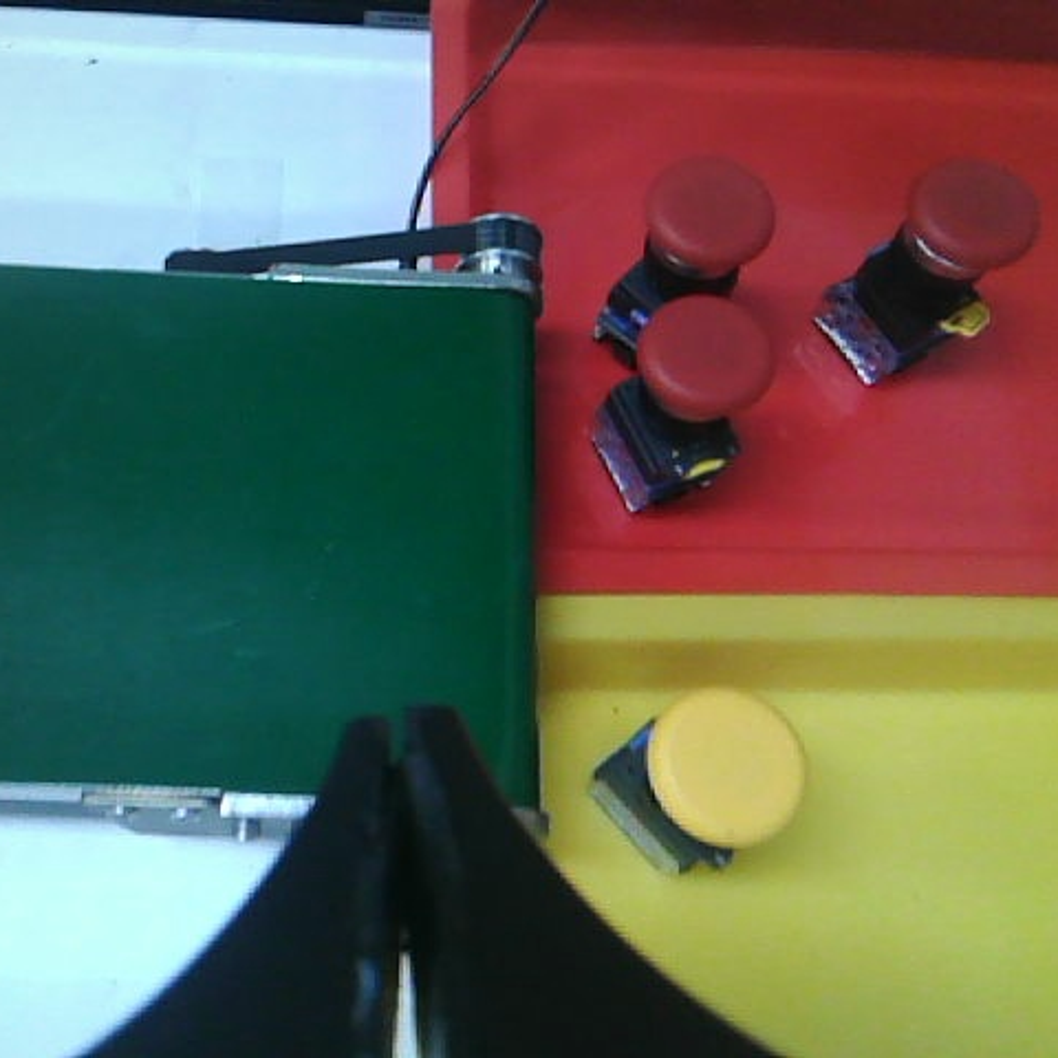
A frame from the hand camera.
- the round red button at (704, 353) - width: 37 millimeters
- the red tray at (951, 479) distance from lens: 372 millimeters
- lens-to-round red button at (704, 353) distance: 301 millimeters
